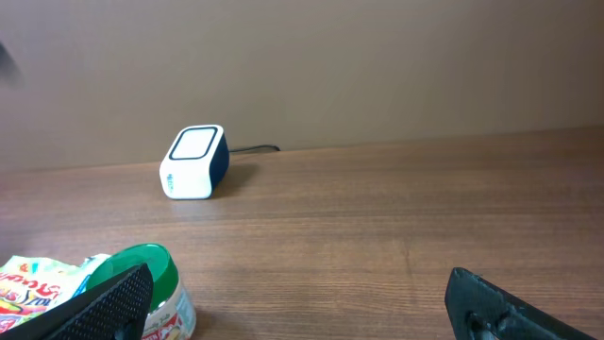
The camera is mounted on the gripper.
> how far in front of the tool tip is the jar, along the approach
roughly 9.7 cm
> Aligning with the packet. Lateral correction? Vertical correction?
left: 28.2 cm, down: 17.8 cm
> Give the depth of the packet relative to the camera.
roughly 33.0 cm
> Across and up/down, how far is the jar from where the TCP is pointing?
left: 10.2 cm, down: 13.5 cm
